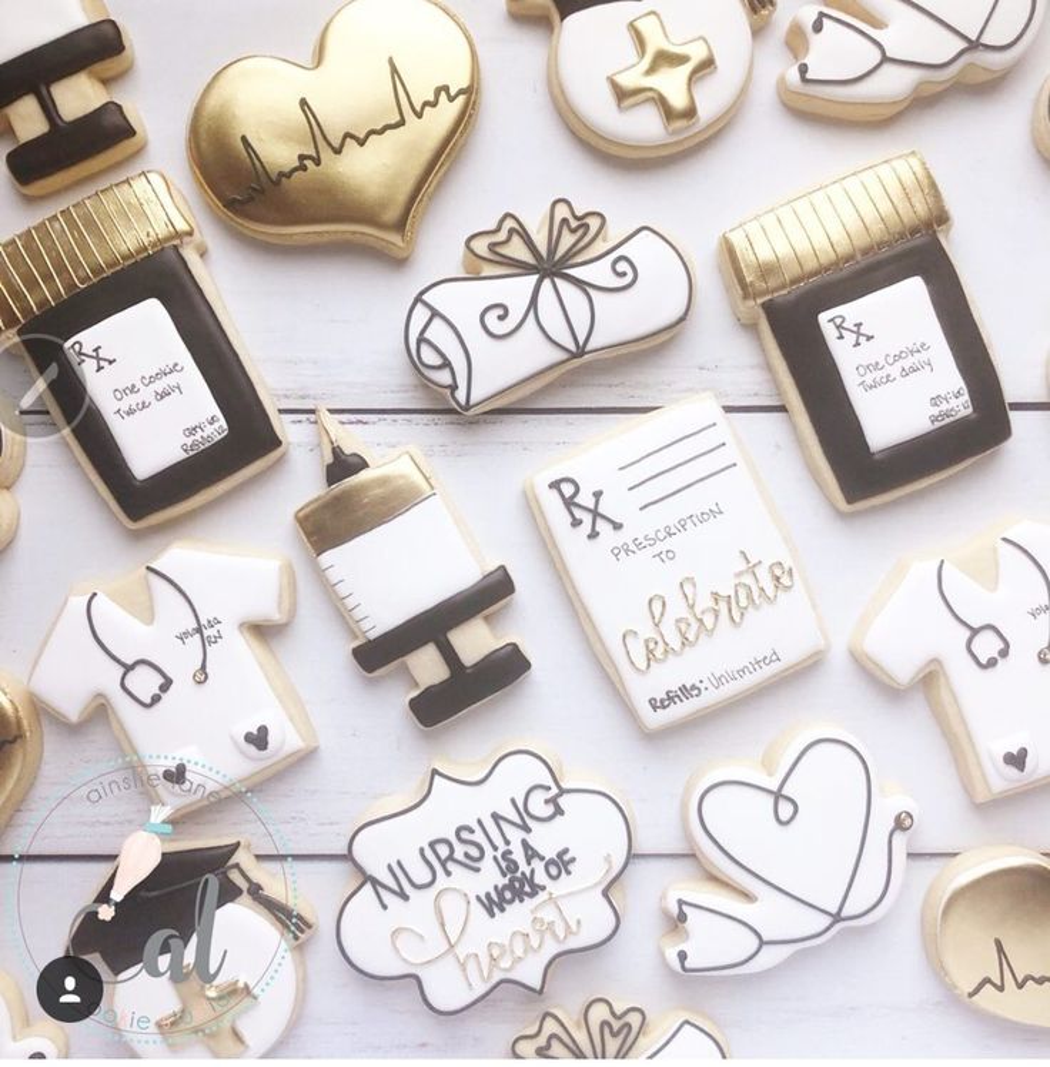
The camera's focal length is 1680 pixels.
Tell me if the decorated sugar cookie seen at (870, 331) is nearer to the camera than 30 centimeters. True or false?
false

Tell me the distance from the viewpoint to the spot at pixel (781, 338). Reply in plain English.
Looks like 46.0 centimeters.

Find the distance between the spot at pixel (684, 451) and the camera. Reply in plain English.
46.1 centimeters, roughly.

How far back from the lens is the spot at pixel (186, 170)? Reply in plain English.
Looks like 46.7 centimeters.

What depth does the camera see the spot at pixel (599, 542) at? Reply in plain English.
Roughly 46.1 centimeters from the viewpoint.

